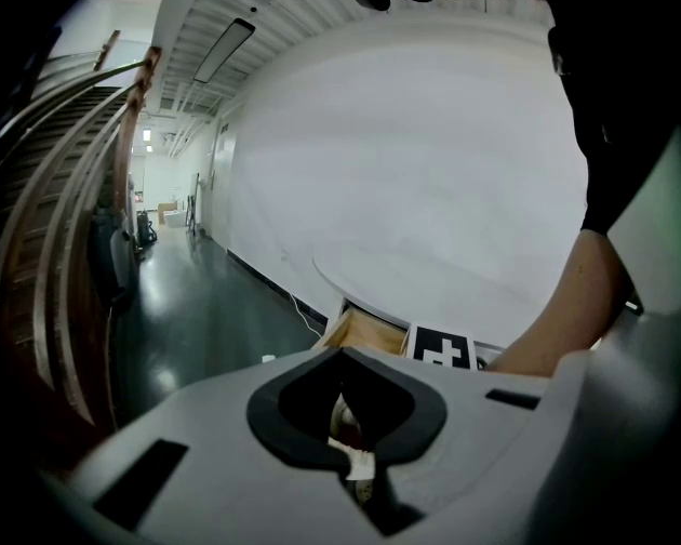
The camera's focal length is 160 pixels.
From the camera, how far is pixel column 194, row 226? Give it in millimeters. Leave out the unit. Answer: 2569
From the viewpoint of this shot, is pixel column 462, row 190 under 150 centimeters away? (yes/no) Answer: Yes
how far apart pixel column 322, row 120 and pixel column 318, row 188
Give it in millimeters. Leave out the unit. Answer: 519
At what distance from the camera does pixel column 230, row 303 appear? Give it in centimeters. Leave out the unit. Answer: 126.7
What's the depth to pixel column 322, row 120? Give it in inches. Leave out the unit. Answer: 35.3
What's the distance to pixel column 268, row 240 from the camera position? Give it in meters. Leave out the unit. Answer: 1.457
